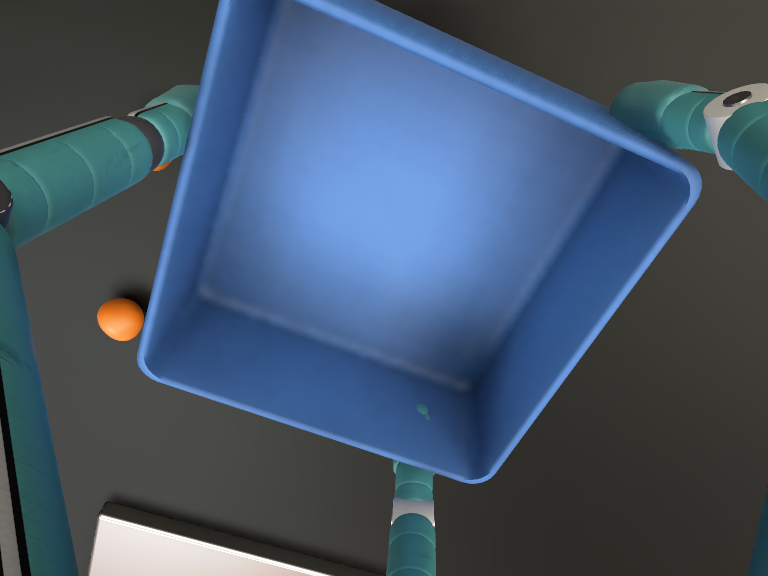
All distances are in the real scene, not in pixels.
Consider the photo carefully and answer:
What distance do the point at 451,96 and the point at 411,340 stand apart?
3.61 inches

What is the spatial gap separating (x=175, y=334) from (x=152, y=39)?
0.132 m

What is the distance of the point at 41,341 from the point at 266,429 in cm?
13.7

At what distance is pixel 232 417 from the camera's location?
1.136 ft

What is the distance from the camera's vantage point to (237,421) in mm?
348

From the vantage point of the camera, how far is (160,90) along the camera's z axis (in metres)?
0.250

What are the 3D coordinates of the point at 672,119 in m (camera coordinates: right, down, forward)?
(0.067, -0.039, 0.132)

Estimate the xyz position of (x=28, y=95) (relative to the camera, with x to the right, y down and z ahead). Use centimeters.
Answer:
(-15.8, -8.5, 25.4)

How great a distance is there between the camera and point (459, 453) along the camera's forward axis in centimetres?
19.9

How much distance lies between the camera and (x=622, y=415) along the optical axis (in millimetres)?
332

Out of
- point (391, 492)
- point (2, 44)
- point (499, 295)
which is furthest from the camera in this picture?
point (391, 492)

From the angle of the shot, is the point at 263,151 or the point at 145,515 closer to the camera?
the point at 263,151

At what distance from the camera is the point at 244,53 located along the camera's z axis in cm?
15.0

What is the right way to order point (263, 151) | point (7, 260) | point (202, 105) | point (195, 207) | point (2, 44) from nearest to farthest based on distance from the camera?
point (7, 260) < point (202, 105) < point (195, 207) < point (263, 151) < point (2, 44)

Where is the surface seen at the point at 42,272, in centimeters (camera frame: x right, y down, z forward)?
(-17.9, -0.8, 30.0)

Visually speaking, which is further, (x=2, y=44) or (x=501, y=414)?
(x=2, y=44)

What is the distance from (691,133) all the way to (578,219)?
64 millimetres

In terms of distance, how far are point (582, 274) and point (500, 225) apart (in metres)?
0.034

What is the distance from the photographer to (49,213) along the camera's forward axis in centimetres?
9.4

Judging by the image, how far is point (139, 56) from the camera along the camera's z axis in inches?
9.59

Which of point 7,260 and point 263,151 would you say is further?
point 263,151

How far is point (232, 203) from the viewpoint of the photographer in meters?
0.196

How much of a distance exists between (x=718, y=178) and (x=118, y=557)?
1.426ft
